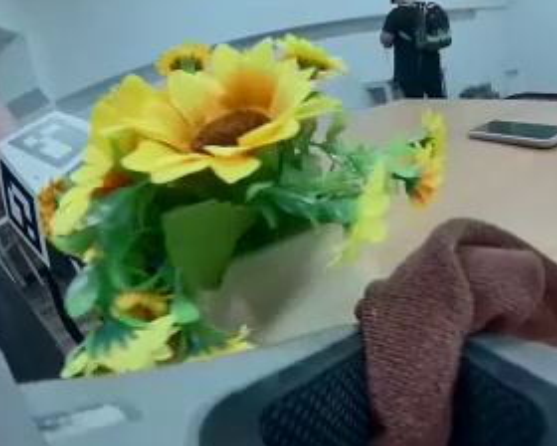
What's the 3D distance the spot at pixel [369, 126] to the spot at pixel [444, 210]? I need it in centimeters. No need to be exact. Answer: 56cm
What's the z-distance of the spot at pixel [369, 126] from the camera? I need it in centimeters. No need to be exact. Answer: 77cm
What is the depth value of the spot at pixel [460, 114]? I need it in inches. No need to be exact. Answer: 23in
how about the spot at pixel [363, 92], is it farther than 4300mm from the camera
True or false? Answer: False
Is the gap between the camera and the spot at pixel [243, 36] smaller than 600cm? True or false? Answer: True
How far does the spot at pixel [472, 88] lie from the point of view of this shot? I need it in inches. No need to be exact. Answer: 124in
